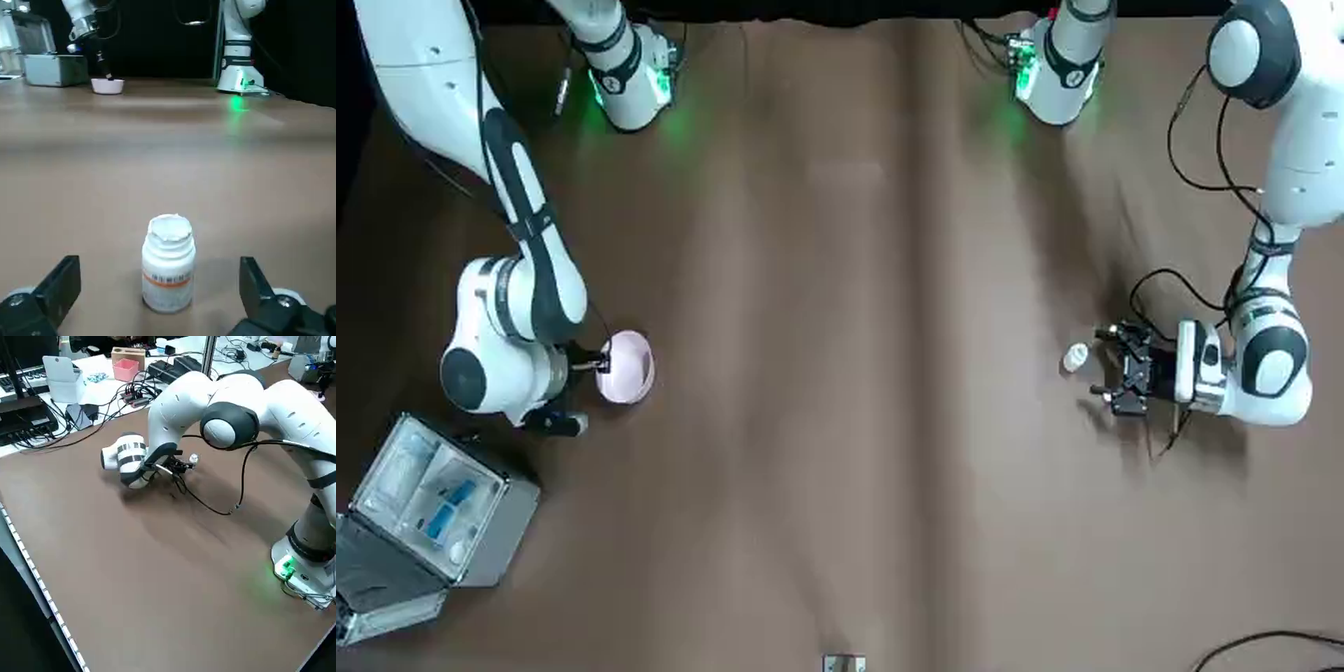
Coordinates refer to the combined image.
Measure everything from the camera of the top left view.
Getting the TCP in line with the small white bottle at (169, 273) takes 0.4 centimeters right and 0.9 centimeters down.
